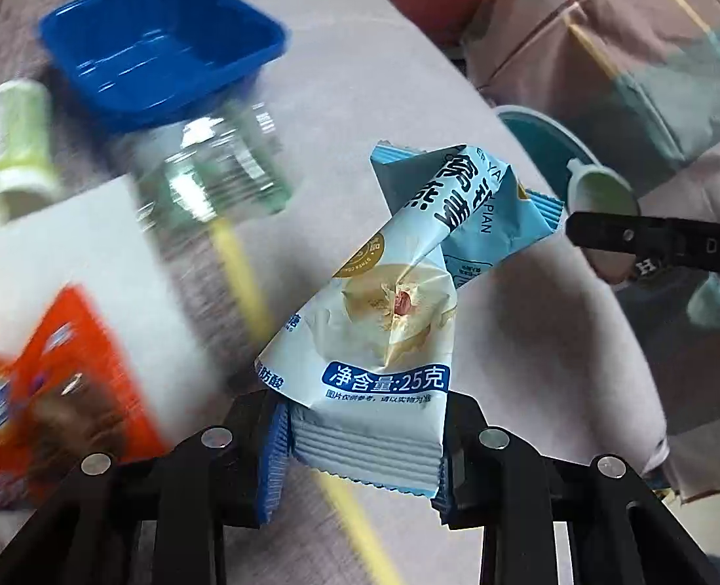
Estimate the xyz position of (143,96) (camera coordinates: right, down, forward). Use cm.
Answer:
(-14.3, -12.6, 21.3)

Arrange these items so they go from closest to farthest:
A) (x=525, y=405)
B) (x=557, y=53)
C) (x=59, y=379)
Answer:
(x=59, y=379), (x=525, y=405), (x=557, y=53)

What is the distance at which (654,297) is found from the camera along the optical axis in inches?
19.45

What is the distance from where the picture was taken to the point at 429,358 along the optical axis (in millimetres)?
88

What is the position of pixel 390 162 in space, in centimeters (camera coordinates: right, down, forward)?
(1.0, -4.2, 12.4)

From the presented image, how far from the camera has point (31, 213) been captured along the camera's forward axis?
0.426 feet

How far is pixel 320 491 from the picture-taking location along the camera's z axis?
0.530ft

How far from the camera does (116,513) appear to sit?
0.058 meters

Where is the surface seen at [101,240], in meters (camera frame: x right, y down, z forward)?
(-0.113, -0.021, 0.149)

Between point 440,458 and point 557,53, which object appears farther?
point 557,53

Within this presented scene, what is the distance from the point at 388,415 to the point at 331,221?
0.150 meters

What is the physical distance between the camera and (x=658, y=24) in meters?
0.366

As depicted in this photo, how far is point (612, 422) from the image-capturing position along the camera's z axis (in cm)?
22.8

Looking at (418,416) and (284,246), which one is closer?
(418,416)

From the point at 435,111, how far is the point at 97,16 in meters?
0.268

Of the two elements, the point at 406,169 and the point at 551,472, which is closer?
the point at 551,472

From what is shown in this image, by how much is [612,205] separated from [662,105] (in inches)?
14.69

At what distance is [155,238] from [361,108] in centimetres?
16.9

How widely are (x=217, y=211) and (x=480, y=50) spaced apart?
0.608 metres

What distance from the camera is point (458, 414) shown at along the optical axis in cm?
8.9

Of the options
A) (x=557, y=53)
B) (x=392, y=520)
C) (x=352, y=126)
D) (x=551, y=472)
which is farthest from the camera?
(x=557, y=53)

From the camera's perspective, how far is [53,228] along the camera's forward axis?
0.135 m

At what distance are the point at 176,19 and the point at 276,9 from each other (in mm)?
100
